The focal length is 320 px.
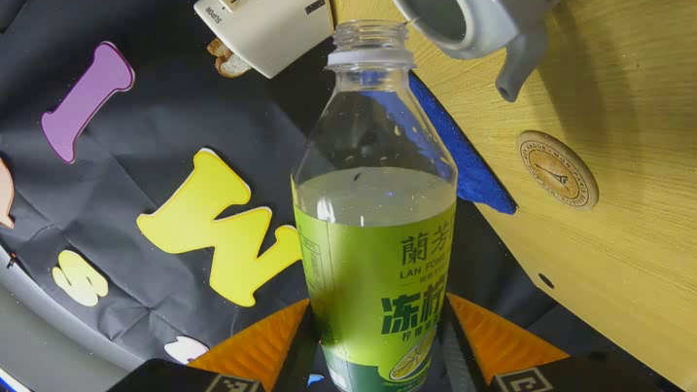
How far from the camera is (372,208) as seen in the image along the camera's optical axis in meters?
0.091

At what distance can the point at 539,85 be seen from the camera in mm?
174

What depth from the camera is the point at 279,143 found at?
0.558 m

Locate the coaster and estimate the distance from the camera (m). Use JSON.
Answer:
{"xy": [557, 169], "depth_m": 0.242}

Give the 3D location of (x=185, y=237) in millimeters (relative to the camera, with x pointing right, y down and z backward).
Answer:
(-359, 109, -613)

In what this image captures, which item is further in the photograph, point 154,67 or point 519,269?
point 519,269

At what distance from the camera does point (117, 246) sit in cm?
63.2

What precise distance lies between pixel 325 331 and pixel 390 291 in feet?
0.144

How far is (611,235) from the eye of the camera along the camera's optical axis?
0.756 feet

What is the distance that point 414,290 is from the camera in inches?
4.06

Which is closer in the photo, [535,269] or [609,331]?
[609,331]

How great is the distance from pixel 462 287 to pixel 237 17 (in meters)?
0.779

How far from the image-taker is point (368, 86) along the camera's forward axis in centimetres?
9.6

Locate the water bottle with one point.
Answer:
(375,244)

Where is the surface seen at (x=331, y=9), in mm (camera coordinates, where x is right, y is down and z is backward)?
(-31, -315, -388)

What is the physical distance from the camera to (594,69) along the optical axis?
11.7 centimetres

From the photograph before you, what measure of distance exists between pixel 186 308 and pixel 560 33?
0.893m

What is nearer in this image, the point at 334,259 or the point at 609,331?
the point at 334,259

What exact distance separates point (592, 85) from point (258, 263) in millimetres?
657
